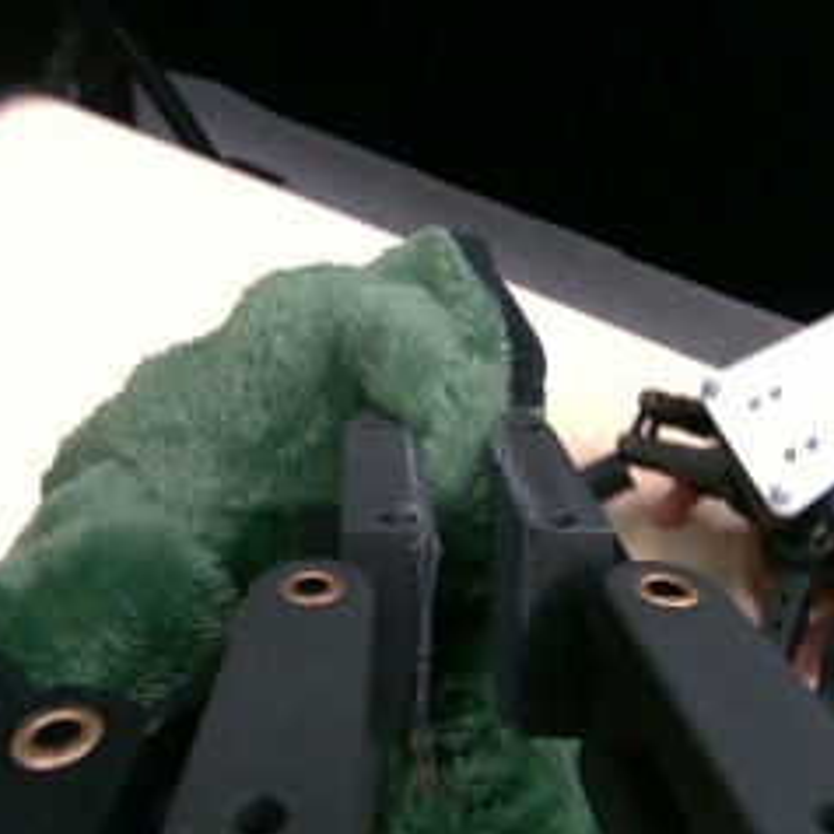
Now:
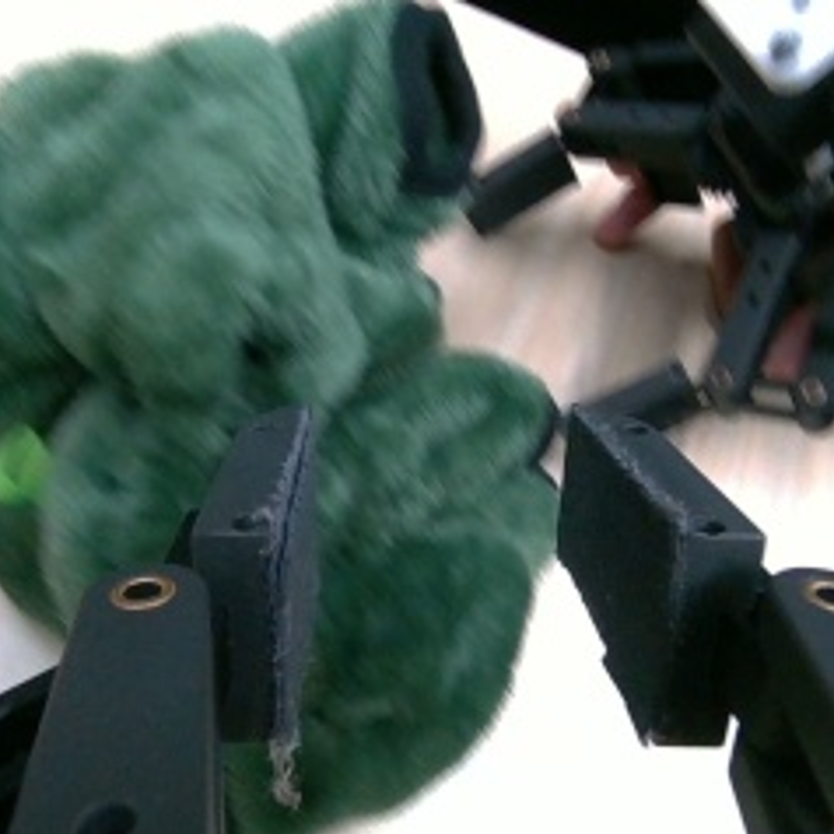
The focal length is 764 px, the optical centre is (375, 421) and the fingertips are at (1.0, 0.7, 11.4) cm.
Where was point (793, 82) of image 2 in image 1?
[787, 512]
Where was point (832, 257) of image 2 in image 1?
[833, 610]
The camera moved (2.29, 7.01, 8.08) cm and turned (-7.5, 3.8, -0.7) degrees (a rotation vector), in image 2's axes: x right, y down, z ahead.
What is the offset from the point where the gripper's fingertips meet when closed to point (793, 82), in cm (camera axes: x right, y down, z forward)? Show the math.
In image 1: (787, 512)
Lens distortion: small
Corrected for the turn = (787, 512) rotated by (7.5, -3.8, 0.7) degrees = (721, 415)
Disparity in y = 415 − 82 = 333 px
Pixels from centre = 415 − 421 = -6 px
Depth = (focal length × move down − pixels from centre × move ahead) ÷ disparity = (764 × 7.01 − (-6) × 8.08) ÷ 333 = (5355.64 − (-48.48)) ÷ 333 = 5404.12 ÷ 333 = 16.2 cm
Right of the camera ≈ 9.0 cm
Down from the camera ≈ -7.3 cm
Offset = (right, down, depth) − fingertips = (9.0, -7.3, 16.2) − (1.0, 0.7, 11.4) = (8.0, -8.0, 4.8) cm
Would closing now pinch that exact spot? no
